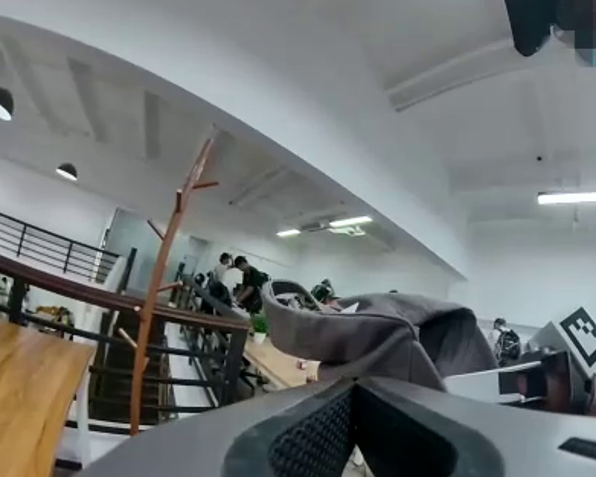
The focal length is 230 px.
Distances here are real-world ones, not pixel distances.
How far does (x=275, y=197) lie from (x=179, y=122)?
2596 millimetres

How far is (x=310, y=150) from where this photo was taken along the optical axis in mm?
1612

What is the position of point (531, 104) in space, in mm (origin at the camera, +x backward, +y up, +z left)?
(-1334, 1400, -2082)

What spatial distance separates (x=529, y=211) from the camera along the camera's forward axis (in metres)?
2.422

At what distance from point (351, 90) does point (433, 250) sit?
6.498 ft

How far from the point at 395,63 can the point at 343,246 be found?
15.263ft

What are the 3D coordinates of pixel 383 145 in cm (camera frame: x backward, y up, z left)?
(-206.9, 92.7, -78.8)

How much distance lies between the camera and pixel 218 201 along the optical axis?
6.827 metres

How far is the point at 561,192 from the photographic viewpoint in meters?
1.406

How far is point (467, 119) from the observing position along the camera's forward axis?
193.3cm

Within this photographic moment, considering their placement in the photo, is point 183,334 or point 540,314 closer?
point 540,314

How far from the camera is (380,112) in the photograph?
2.085 metres

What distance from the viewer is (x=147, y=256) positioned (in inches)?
254.98

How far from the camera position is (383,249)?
195.45 inches

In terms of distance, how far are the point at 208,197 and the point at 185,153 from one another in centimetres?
194.8

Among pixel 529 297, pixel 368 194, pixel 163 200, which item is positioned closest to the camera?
pixel 368 194

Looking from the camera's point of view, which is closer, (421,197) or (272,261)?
(421,197)

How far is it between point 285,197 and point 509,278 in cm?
482.4

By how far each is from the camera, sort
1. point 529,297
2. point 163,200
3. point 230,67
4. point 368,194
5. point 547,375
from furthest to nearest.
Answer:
point 163,200 > point 529,297 > point 368,194 > point 230,67 > point 547,375

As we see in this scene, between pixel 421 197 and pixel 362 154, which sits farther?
pixel 421 197

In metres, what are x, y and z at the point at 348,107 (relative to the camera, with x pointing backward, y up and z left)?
(-1.862, 1.154, -0.388)

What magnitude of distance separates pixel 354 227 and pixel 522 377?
4.512m

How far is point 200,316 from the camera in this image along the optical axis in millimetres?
1234
